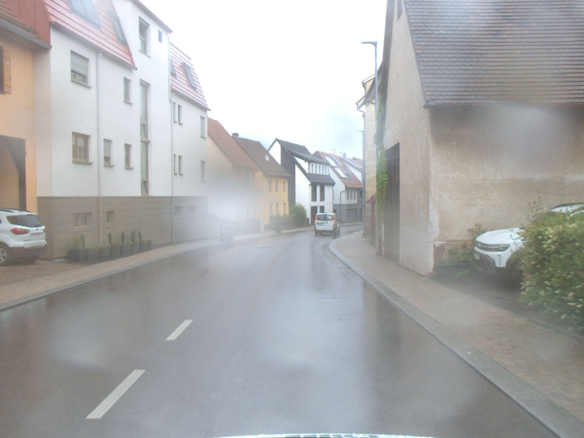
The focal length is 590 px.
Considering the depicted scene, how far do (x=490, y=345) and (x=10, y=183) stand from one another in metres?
17.9

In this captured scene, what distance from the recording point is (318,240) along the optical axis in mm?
50313

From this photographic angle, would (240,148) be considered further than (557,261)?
Yes

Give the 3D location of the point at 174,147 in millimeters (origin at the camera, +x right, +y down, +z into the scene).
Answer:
(-6619, -3861, 33297)

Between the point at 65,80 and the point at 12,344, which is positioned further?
the point at 65,80

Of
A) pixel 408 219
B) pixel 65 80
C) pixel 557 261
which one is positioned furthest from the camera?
pixel 65 80

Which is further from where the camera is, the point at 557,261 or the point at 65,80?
the point at 65,80

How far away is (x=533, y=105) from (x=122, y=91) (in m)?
18.3

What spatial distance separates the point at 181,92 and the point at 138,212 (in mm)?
8987

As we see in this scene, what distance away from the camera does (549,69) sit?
1464cm

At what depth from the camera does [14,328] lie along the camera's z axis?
18.0m

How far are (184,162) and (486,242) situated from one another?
2549 centimetres

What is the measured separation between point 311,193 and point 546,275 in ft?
234

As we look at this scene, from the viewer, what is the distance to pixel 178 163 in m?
34.3

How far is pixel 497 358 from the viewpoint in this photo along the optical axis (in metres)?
6.34

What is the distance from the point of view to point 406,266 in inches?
706

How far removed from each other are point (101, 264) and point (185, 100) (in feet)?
58.3

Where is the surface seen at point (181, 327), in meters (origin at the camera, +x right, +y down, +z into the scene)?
(-1.59, 1.48, 8.51)

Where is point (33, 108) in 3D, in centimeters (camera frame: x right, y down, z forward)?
(-881, -360, 2024)

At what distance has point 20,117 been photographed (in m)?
19.5

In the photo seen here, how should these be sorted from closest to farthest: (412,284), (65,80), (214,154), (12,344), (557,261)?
(557,261) < (412,284) < (12,344) < (65,80) < (214,154)

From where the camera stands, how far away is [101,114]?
2387 centimetres

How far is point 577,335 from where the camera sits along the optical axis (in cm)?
726
